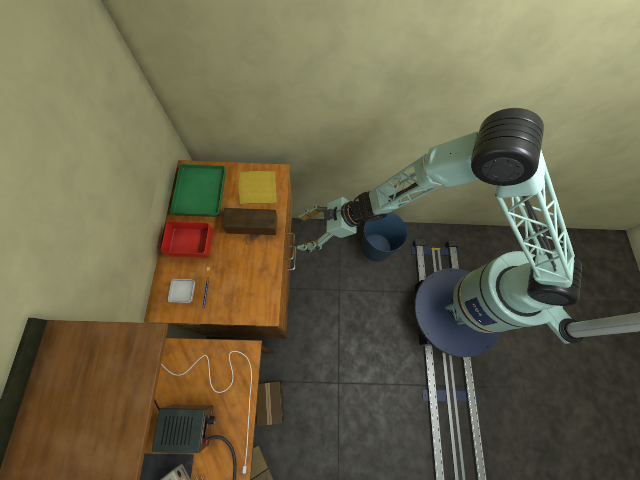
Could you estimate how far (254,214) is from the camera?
1.310 meters

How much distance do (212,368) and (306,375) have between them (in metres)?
0.836

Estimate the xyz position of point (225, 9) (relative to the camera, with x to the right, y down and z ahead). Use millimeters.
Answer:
(-273, -666, 940)

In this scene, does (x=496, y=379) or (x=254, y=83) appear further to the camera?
(x=496, y=379)

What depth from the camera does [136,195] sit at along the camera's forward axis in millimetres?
1144

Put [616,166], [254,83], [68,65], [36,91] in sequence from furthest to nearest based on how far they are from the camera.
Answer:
[616,166] → [254,83] → [68,65] → [36,91]

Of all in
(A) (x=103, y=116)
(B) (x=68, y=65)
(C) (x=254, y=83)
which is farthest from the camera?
(C) (x=254, y=83)

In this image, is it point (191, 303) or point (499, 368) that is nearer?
point (191, 303)

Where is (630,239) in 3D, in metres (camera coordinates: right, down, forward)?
(2.184, -0.004, 2.288)

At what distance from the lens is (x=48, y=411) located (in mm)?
693

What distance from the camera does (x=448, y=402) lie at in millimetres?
1865

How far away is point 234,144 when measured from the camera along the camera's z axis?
152.3 cm

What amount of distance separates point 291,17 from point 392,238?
1477mm

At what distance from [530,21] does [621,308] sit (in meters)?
2.091

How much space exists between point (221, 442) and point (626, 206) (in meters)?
2.550

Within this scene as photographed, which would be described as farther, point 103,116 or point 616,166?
point 616,166

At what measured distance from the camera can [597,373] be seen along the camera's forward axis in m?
1.973

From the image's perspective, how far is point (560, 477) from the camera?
5.822 ft

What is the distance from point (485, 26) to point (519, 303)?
2.997ft

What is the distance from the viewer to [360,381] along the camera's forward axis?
1.914m

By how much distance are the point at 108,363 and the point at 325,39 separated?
1.070 metres

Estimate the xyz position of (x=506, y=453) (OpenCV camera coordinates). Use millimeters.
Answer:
(1036, 1186, 1807)

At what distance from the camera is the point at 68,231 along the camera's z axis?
0.833 meters
